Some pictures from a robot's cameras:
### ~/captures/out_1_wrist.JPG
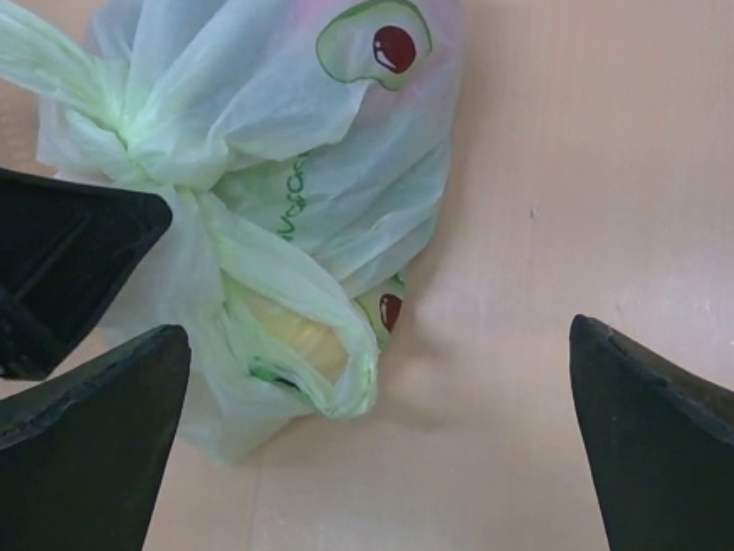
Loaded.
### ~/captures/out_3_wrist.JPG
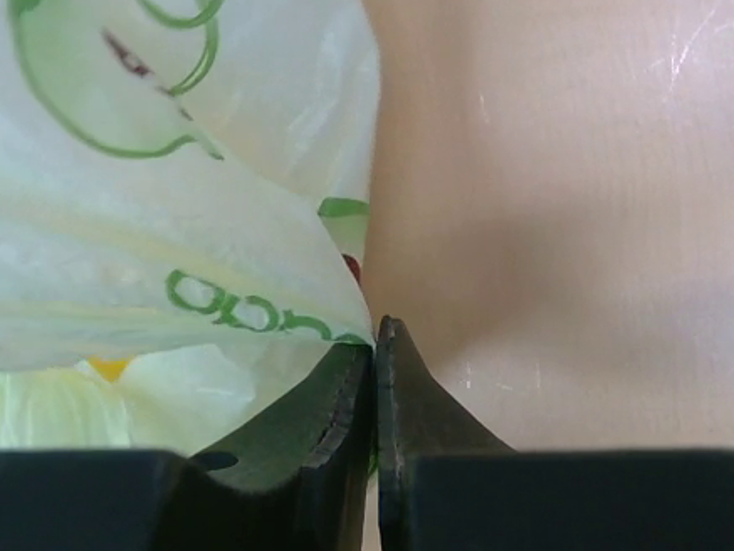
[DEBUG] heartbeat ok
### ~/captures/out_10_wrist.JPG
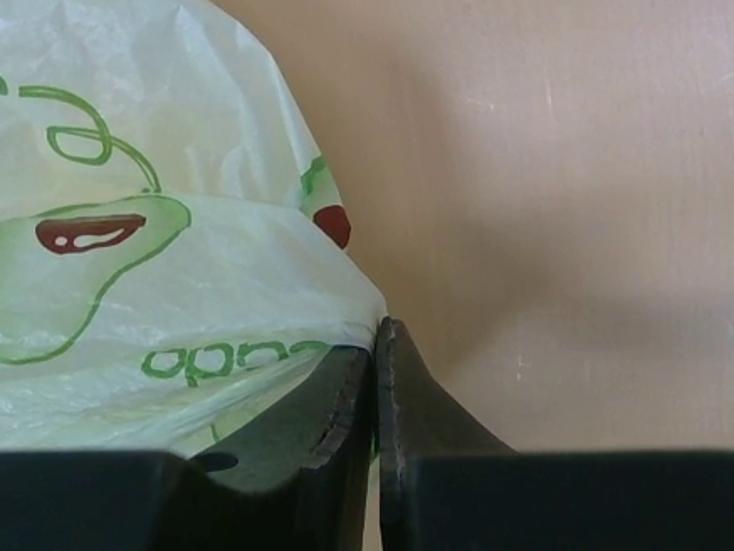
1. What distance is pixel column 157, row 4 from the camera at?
I'd estimate 172 mm.
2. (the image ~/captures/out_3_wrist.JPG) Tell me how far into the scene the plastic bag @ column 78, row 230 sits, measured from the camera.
I'd say 162 mm.
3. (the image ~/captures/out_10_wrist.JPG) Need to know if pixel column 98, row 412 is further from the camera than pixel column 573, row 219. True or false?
false
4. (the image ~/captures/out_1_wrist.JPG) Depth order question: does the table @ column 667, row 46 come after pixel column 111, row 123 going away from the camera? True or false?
true
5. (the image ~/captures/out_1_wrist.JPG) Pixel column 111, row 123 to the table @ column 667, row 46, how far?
Roughly 288 mm.
